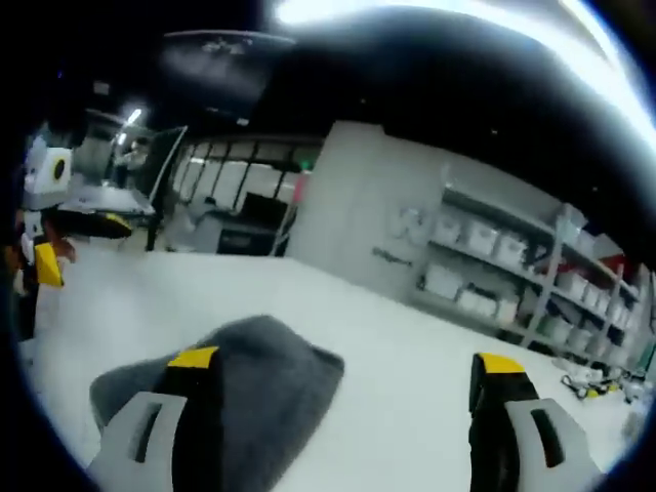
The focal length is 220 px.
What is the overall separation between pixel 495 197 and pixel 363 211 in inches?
72.00

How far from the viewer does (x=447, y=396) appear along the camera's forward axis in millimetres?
322

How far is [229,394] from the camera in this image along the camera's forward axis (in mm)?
177

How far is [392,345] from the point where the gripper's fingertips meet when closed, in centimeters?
43.5

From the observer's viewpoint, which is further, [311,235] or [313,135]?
[313,135]

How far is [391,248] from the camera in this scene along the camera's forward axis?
2.688 meters

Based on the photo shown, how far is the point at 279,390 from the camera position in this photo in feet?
0.707

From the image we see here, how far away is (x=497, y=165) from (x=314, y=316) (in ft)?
10.043

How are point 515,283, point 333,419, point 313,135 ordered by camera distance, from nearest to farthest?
point 333,419
point 515,283
point 313,135

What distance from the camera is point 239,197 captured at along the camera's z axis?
4110mm

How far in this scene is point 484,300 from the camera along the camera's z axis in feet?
6.521

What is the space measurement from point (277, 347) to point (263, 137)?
186.61 inches

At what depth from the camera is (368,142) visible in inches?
107.70

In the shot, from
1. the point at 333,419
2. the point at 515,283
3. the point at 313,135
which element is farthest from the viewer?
the point at 313,135

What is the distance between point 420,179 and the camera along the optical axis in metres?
2.605

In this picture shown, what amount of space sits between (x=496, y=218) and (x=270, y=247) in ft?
9.439

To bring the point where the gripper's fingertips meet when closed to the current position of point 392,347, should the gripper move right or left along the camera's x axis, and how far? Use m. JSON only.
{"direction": "right", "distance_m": 0.113}

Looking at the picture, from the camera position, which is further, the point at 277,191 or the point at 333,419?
the point at 277,191

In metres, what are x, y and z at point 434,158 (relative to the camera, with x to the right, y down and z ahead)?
(1.244, -1.314, 2.556)

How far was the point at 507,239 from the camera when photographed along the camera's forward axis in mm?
1652

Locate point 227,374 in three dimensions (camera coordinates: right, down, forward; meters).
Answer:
(-0.136, 0.141, 0.203)

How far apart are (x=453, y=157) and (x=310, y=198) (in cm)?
207.5

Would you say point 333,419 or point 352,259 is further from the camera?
point 352,259

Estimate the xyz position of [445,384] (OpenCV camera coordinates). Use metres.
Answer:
(0.219, 0.276, 0.365)

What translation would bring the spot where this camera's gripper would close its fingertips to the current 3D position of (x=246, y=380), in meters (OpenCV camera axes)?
(-0.124, 0.092, 0.080)

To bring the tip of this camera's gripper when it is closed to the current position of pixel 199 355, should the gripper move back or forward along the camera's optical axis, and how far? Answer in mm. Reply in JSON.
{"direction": "back", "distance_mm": 51}

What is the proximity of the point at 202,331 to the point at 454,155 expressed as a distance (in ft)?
10.454
